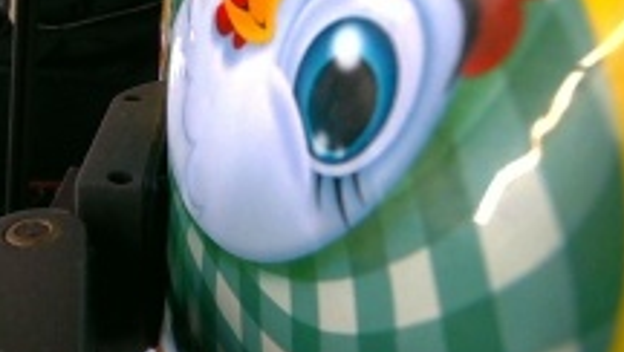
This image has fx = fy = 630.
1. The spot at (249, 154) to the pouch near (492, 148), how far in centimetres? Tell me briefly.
Around 3.2 centimeters.
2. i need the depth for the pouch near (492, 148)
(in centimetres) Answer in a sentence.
It's roughly 5.5 centimeters from the lens.
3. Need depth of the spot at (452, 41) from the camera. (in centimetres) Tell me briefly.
Approximately 5.7 centimeters.
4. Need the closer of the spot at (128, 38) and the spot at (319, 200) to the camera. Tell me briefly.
The spot at (319, 200), by the look of it.
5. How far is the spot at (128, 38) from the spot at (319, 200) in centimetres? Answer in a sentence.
That's roughly 187.3 centimeters.
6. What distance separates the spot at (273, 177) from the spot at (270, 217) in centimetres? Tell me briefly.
0.5 centimeters or so.
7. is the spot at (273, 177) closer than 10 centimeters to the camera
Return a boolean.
True
